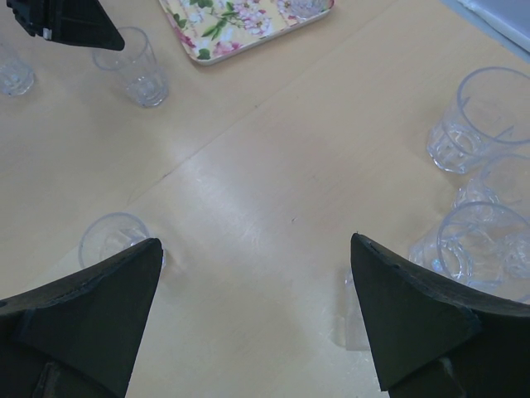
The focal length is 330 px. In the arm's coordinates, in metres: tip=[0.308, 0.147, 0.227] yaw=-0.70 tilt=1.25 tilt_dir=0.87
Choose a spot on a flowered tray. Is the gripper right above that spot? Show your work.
Flowered tray: pixel (216, 29)
Spot straight below the gripper: (265, 293)
Offset right in the image ≈ -0.064 m
Offset up in the image ≈ 0.346 m
Image right, in the arm's axes = (cos(yaw), sin(yaw)) = (cos(-0.70), sin(-0.70)) = (0.765, -0.644)
Image up, in the arm's axes = (-sin(yaw), cos(yaw)) = (0.644, 0.765)
Move = offset right × image right + offset up × image up = -0.064 × (0.765, -0.644) + 0.346 × (0.644, 0.765) = (0.174, 0.306) m
New position = tip + move = (0.308, 0.147) + (0.174, 0.306) = (0.482, 0.453) m
Length of the move = √(0.174² + 0.306²) = 0.352 m
Lined up (within 0.02 m)? 0.352 ≥ 0.02, so no
